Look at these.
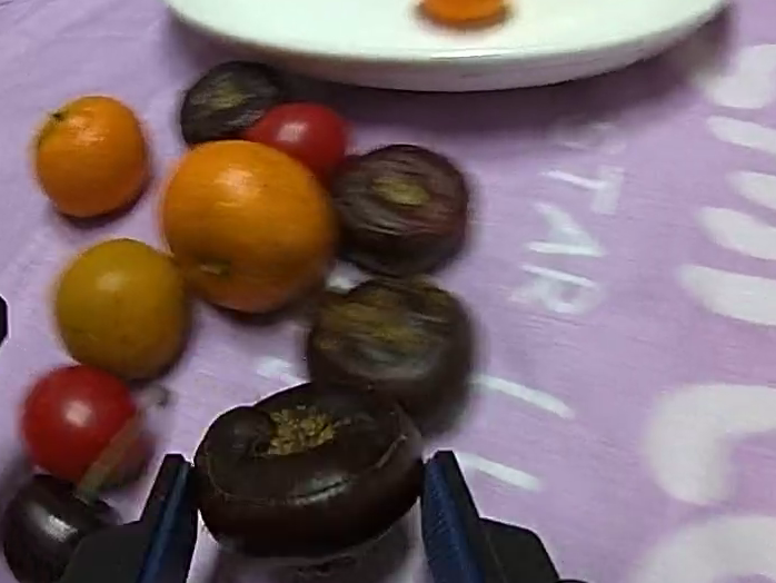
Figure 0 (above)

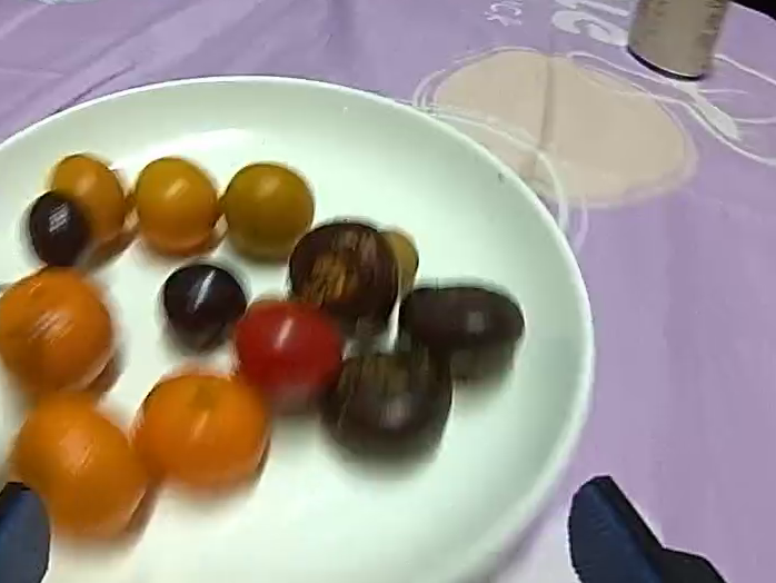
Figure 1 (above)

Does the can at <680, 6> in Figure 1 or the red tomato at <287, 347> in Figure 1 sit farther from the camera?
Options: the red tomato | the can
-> the can
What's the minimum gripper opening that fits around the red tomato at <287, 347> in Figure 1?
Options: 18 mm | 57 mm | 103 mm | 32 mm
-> 32 mm
